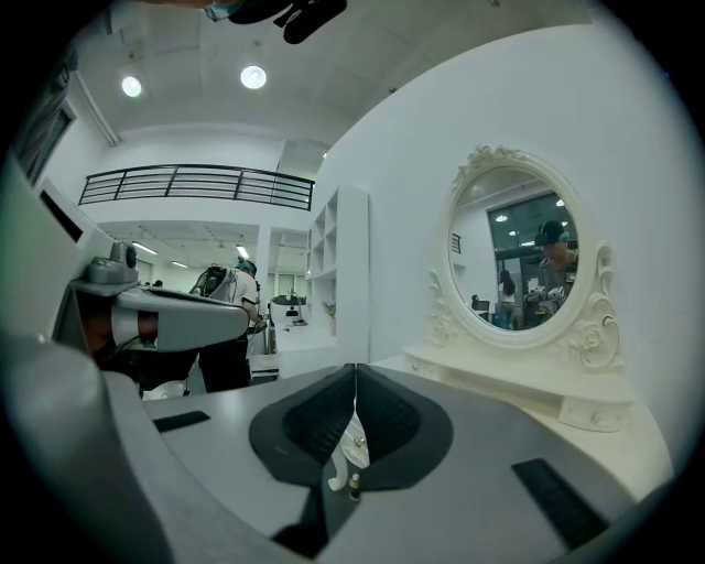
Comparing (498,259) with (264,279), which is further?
(264,279)

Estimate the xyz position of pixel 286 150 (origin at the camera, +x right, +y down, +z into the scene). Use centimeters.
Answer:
(-173.6, -335.3, 337.9)

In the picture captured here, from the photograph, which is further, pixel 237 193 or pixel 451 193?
pixel 237 193

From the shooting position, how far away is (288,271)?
409.7 cm

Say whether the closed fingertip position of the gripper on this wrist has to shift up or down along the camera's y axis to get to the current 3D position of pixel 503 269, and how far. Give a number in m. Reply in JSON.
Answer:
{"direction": "up", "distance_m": 0.099}

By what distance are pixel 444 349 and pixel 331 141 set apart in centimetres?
495.8

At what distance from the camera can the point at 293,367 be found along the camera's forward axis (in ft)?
2.90

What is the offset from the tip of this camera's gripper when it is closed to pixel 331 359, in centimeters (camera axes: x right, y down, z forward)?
(-14.6, 42.7, 87.0)

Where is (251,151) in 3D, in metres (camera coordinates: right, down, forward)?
(-2.458, -3.112, 2.948)

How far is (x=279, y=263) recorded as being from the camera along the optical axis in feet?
13.24

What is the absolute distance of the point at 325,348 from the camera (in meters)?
0.97

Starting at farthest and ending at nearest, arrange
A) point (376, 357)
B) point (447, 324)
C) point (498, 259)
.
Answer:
point (376, 357) → point (447, 324) → point (498, 259)

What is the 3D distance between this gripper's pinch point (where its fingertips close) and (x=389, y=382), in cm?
3.7

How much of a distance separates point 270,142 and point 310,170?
131.0cm

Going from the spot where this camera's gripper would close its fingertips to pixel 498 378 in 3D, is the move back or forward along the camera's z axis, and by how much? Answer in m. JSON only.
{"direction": "forward", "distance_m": 0.219}

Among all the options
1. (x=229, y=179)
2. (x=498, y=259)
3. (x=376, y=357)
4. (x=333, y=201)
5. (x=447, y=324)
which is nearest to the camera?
(x=498, y=259)

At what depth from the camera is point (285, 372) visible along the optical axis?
0.86 meters

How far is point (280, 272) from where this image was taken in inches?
158.19

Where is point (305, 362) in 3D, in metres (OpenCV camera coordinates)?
(-0.297, 0.478, 0.913)

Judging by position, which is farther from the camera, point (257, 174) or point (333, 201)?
point (257, 174)

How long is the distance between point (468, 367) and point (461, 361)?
0.176ft

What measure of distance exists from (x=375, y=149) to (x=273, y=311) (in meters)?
2.21

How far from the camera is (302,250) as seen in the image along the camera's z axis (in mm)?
4234

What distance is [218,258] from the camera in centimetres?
362.8

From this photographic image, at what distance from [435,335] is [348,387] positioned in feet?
2.37

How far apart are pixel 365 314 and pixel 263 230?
2810 mm

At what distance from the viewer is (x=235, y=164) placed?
9.062 feet
